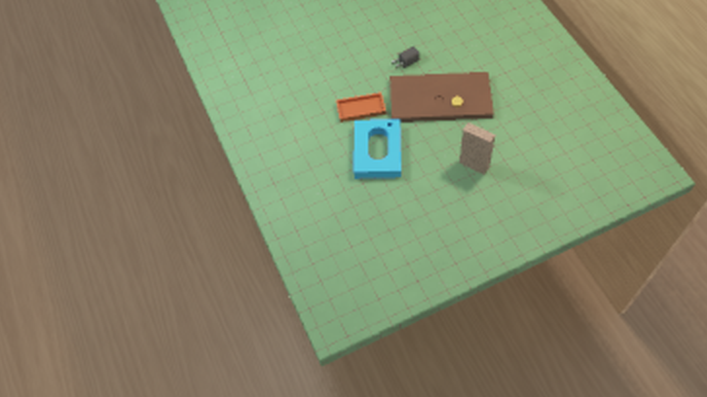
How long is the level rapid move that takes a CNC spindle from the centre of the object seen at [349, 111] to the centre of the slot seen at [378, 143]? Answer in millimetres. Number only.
97
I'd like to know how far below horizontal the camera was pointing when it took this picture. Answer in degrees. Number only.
58
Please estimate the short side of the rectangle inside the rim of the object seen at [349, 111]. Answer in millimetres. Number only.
37
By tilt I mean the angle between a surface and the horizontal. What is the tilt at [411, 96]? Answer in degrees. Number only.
0
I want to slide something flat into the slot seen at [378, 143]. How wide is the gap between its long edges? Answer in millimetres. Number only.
36
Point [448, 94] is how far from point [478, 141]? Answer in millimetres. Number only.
176
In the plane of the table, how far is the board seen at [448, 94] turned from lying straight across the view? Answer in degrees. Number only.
1
